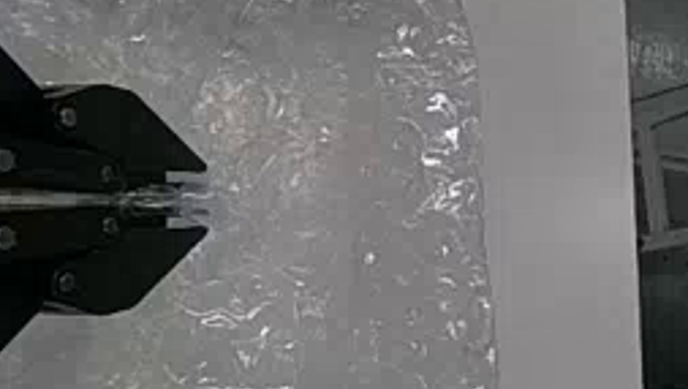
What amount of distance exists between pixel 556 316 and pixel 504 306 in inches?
2.13

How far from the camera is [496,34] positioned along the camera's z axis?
0.481 m

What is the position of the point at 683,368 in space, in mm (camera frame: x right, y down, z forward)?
(1040, 539, 1664)

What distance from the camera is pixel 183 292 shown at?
30.4 centimetres

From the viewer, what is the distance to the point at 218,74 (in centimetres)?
33.0

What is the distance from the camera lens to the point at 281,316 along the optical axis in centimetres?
31.8

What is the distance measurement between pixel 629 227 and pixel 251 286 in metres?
0.363

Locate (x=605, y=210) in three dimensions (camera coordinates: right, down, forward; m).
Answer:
(0.232, 0.015, 0.496)

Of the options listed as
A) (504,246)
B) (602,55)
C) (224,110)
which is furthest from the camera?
(602,55)

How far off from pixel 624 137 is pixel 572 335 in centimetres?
20.3

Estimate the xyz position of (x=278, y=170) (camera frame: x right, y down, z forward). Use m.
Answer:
(-0.034, -0.013, 0.329)

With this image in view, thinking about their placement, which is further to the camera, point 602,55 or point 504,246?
point 602,55

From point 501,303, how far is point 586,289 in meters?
0.093

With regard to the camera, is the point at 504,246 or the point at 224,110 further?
the point at 504,246

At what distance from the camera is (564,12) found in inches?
20.71

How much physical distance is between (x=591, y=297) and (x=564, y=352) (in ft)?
0.185

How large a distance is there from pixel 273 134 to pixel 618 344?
0.344 meters

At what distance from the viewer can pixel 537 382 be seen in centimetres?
42.6

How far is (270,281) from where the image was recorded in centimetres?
31.9

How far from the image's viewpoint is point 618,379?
1.522 ft

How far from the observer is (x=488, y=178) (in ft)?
1.463

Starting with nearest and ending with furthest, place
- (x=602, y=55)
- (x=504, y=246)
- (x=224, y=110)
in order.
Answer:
(x=224, y=110)
(x=504, y=246)
(x=602, y=55)
